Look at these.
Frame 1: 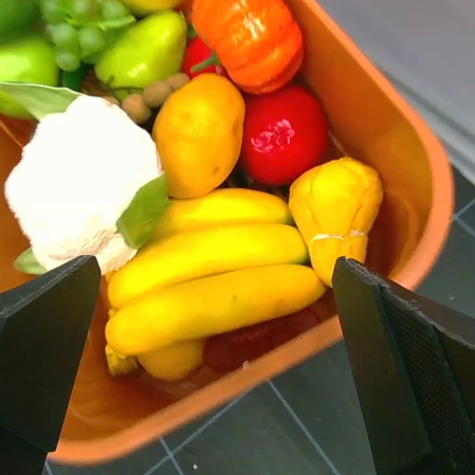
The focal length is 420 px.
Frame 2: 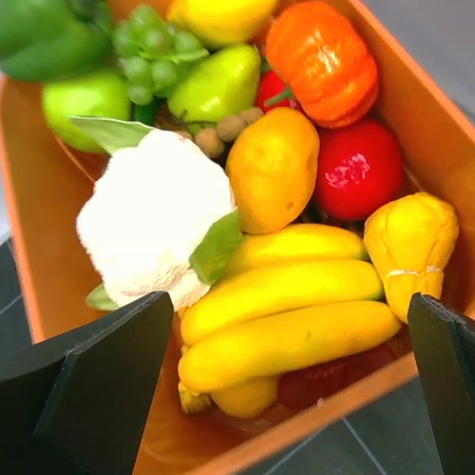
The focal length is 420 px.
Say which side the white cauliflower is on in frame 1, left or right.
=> Left
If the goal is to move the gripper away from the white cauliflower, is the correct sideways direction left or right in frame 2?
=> Right
